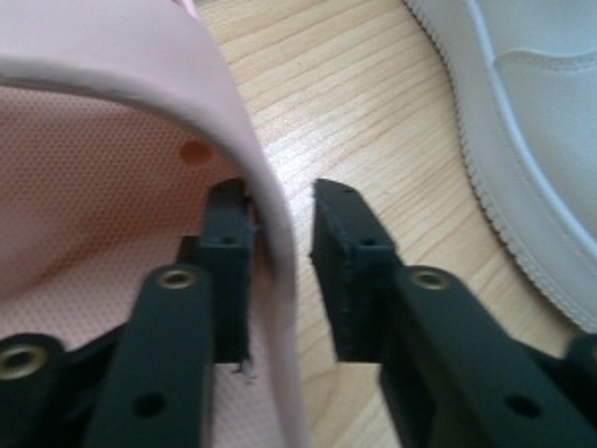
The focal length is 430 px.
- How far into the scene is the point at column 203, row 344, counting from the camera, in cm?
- Somewhere near 6.0 centimetres.
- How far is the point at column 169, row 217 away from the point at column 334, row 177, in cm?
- Roughly 6.8 centimetres in a straight line.
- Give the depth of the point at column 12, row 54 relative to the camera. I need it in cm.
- 6.1 centimetres or so.
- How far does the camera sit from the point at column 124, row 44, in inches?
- Its depth is about 2.9 inches.
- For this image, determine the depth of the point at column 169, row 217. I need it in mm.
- Approximately 135 millimetres.
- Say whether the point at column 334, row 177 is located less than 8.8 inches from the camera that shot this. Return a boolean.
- True
